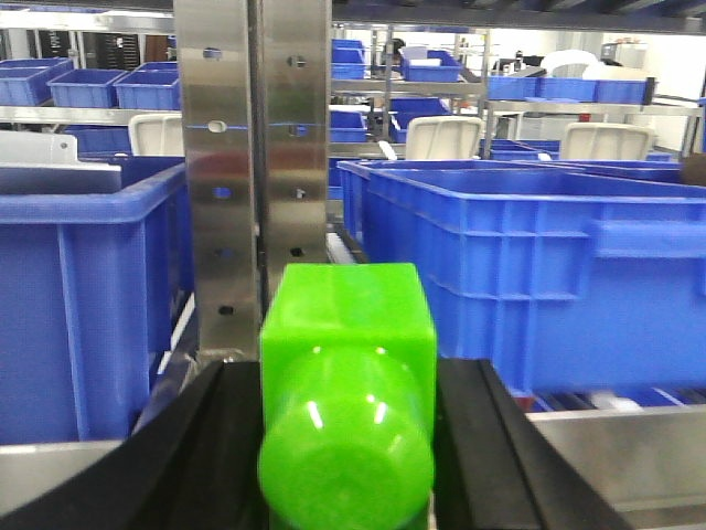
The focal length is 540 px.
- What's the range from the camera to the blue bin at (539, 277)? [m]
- 0.430 m
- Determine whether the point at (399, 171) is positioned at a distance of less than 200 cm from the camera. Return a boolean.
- True
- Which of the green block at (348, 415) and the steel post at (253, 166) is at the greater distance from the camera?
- The steel post
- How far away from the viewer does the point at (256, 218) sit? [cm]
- 42.4 cm
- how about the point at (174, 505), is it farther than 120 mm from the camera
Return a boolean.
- False
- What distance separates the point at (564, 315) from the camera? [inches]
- 17.4 in
